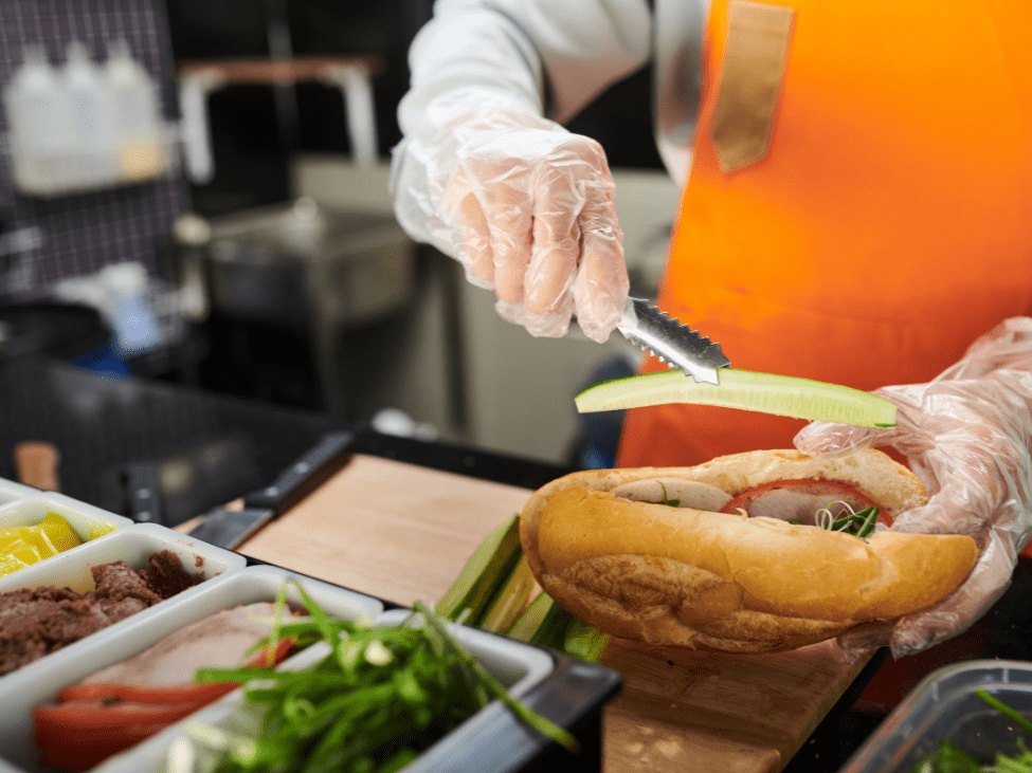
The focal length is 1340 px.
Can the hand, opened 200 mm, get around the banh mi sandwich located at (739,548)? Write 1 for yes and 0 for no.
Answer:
1
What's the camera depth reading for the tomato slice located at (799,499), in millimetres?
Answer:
631 mm from the camera.
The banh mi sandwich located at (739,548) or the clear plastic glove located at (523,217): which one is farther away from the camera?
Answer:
Farther: the clear plastic glove
